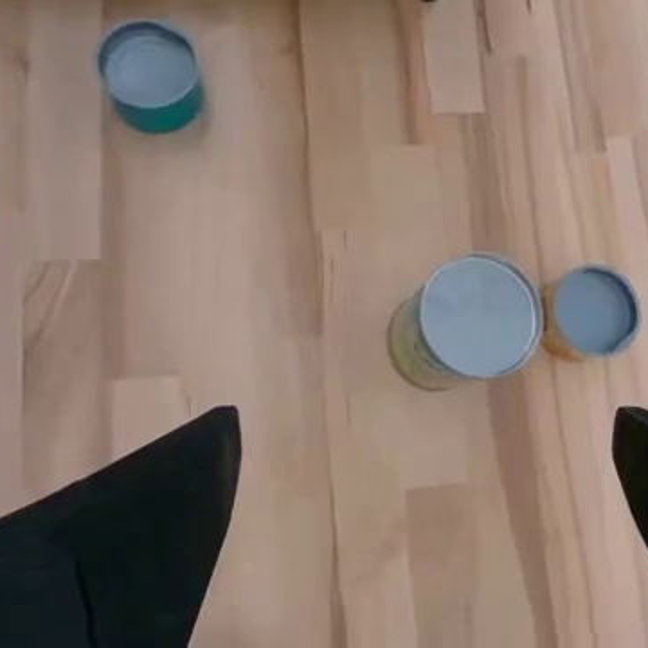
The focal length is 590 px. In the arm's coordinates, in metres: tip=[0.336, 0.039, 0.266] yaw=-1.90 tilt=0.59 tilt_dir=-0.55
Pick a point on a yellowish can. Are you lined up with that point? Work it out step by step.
Yellowish can: at (467, 324)
Where the gripper would land: (330, 449)
Error right in the picture ≈ 0.064 m
Error up in the picture ≈ 0.064 m
Picture right, in the arm's axes = (cos(yaw), sin(yaw)) = (cos(-1.90), sin(-1.90)) = (-0.323, -0.946)
Picture up, in the arm's axes = (-sin(yaw), cos(yaw)) = (0.946, -0.323)
Move = error right * picture right + error up * picture up = 0.064 * (-0.323, -0.946) + 0.064 * (0.946, -0.323) = (0.040, -0.081) m
Target = tip + move = (0.336, 0.039) + (0.040, -0.081) = (0.376, -0.042) m
Distance to move = sqrt(0.040^2 + (-0.081)^2) = 0.090 m
Lined up (within 0.02 m)? 0.090 >= 0.02, so no
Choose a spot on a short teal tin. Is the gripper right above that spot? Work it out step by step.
Short teal tin: at (152, 72)
Where the gripper would land: (330, 449)
Error right in the picture ≈ -0.125 m
Error up in the picture ≈ 0.237 m
Picture right, in the arm's axes = (cos(yaw), sin(yaw)) = (cos(-1.90), sin(-1.90)) = (-0.323, -0.946)
Picture up, in the arm's axes = (-sin(yaw), cos(yaw)) = (0.946, -0.323)
Move = error right * picture right + error up * picture up = -0.125 * (-0.323, -0.946) + 0.237 * (0.946, -0.323) = (0.265, 0.042) m
Target = tip + move = (0.336, 0.039) + (0.265, 0.042) = (0.601, 0.081) m
Distance to move = sqrt(0.265^2 + 0.042^2) = 0.268 m
Lined up (within 0.02 m)? 0.268 >= 0.02, so no
